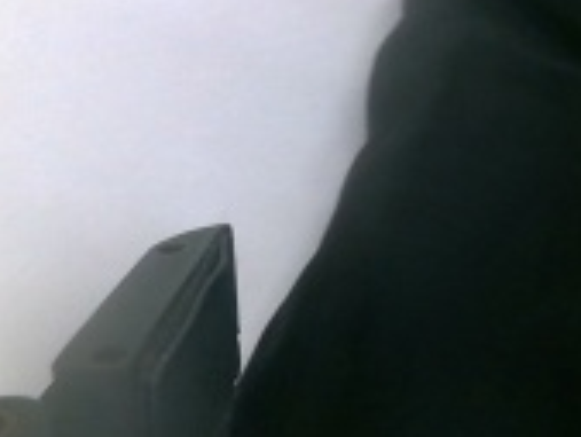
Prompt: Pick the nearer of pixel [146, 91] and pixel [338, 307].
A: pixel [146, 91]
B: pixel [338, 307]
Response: B

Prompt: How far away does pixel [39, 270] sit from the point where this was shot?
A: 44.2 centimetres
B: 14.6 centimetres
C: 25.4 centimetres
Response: B

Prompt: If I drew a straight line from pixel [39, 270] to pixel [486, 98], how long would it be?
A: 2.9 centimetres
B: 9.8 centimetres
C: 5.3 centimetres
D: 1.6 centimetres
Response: B

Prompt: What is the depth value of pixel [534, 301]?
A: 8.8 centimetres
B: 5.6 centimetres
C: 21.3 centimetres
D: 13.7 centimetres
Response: D

